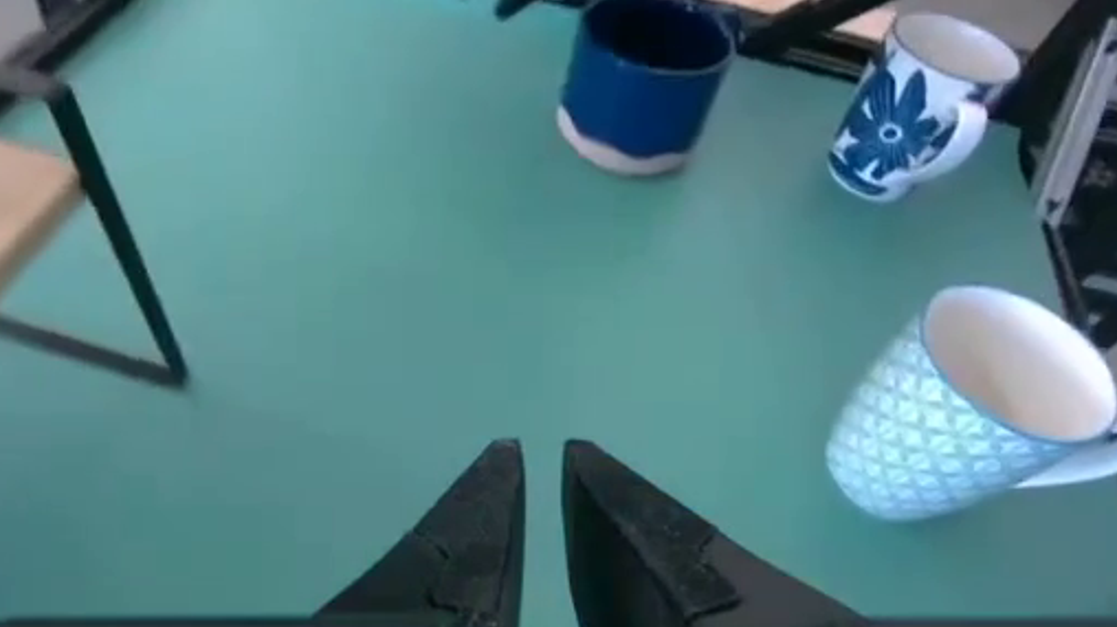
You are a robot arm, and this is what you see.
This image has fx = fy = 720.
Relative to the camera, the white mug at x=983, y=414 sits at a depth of 292 millimeters.
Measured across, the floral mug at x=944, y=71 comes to 86 millimeters.
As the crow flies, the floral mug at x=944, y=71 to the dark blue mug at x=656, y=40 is 185 millimeters.
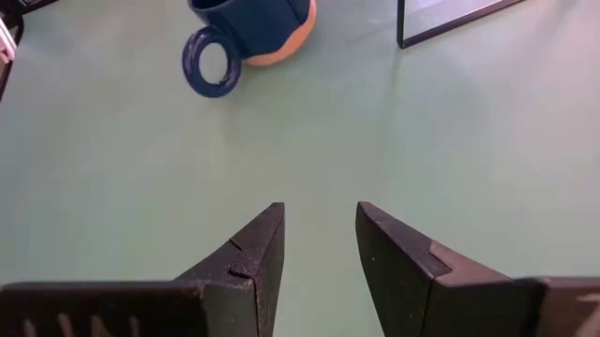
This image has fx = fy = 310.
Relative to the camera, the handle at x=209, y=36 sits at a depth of 277 millimeters.
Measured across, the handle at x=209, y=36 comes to 55 millimeters.
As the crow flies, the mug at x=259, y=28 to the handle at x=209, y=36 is 46 millimeters.
